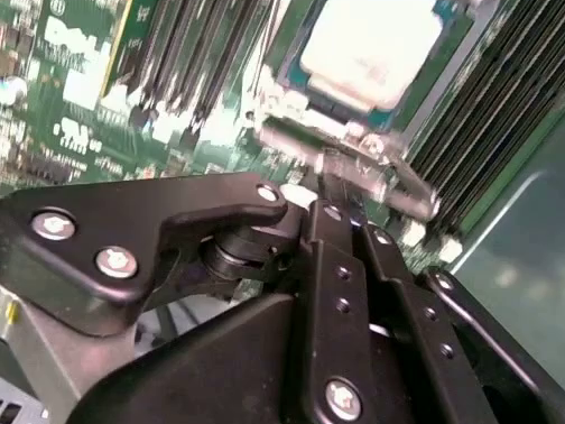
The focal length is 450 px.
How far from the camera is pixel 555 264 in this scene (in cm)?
16.3

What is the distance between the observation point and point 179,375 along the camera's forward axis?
0.063m

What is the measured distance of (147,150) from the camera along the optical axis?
19.6cm

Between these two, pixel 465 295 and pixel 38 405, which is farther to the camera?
pixel 38 405

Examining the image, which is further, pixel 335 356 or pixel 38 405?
pixel 38 405

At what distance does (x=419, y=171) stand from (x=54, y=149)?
6.34 inches

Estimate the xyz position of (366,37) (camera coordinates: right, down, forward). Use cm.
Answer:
(3.1, -6.5, 16.4)

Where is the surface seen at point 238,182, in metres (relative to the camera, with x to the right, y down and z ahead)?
(-0.011, -0.008, 0.113)

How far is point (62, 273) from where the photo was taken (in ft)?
0.216

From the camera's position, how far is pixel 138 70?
0.565ft

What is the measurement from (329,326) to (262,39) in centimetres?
13.0

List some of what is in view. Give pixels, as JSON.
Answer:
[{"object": "open cpu cover", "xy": [389, 177]}]

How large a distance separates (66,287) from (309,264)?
46 millimetres

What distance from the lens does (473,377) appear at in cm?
7.9

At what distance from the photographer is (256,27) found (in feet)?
0.554

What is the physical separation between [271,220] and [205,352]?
0.166ft

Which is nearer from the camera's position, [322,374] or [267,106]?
[322,374]

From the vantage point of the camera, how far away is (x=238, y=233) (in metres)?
0.109
